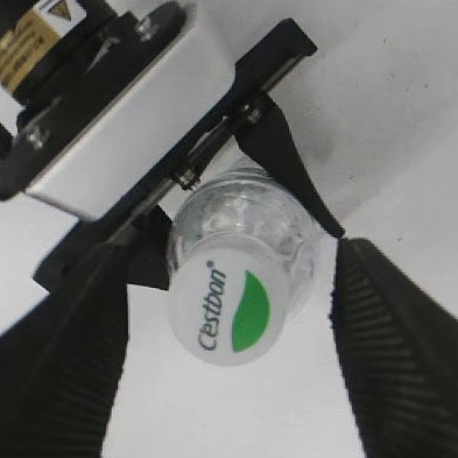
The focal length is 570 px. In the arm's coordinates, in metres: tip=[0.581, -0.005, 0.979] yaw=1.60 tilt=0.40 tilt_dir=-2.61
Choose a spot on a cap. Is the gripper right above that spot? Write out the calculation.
Cap: at (226, 310)
Where the gripper would land: (261, 238)
Error right in the picture ~ -0.009 m
Error up in the picture ~ -0.019 m
Picture right, in the arm's axes = (cos(yaw), sin(yaw)) = (cos(1.60), sin(1.60)) = (-0.029, 1.000)
Picture up, in the arm's axes = (-sin(yaw), cos(yaw)) = (-1.000, -0.029)
Move = error right * picture right + error up * picture up = -0.009 * (-0.029, 1.000) + (-0.019) * (-1.000, -0.029) = (0.019, -0.008) m
New position = tip + move = (0.581, -0.005) + (0.019, -0.008) = (0.600, -0.013) m
Distance to move = sqrt(0.019**2 + (-0.008)**2) = 0.021 m
Lined up (within 0.02 m)? 0.021 >= 0.02, so no
